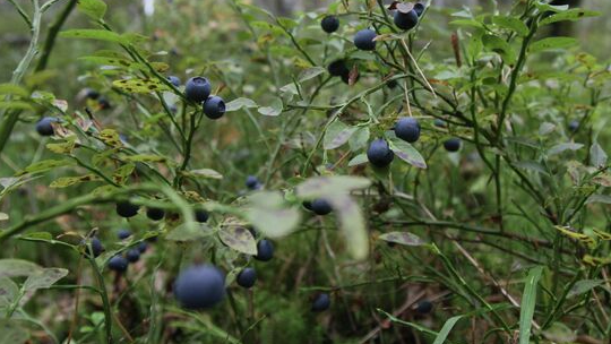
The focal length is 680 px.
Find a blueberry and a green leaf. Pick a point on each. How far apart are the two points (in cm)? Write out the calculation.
Blueberry: at (199, 286), depth: about 11.1 cm
Green leaf: at (96, 35), depth: about 15.7 cm
Offset across the image: about 5.8 cm
Depth offset = 15.7 - 11.1 = 4.6 cm
Distance = sqrt(offset across the image^2 + depth offset^2) = sqrt(5.8^2 + 4.6^2) = 7.4 cm
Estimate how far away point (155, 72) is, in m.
0.173
